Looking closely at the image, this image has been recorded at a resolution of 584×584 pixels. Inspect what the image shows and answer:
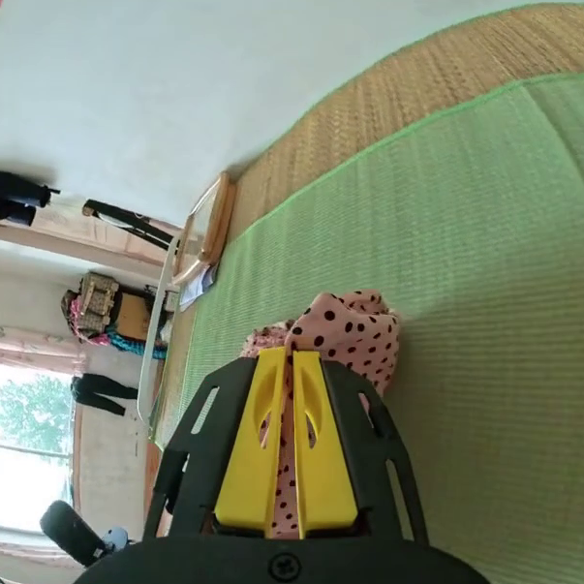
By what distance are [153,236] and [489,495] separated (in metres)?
1.63

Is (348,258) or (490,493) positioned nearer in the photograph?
(490,493)

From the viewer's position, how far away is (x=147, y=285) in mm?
2439

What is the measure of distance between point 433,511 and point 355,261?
1.104 feet

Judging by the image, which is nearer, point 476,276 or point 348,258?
point 476,276

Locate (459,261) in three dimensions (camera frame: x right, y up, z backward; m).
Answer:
(0.185, 0.042, -0.275)

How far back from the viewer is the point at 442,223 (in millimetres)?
307

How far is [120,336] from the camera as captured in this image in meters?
2.35

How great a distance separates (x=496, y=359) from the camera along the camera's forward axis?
0.21 meters

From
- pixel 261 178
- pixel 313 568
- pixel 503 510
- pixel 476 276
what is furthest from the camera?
pixel 261 178

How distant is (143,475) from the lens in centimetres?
268.4

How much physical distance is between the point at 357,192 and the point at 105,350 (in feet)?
10.98

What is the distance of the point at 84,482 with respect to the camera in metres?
2.19

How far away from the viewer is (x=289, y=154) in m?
0.70

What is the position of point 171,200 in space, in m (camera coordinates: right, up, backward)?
(-0.536, 0.436, -1.167)

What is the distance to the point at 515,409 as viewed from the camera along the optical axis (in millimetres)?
178

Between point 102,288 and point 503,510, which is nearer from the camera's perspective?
point 503,510

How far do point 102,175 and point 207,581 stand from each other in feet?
4.42

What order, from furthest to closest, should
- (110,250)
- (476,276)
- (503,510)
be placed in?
(110,250), (476,276), (503,510)

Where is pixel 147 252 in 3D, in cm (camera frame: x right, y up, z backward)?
(-110.8, 35.2, -196.8)

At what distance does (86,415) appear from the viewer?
2464mm

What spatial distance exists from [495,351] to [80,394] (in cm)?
358.6

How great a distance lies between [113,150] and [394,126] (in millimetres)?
939
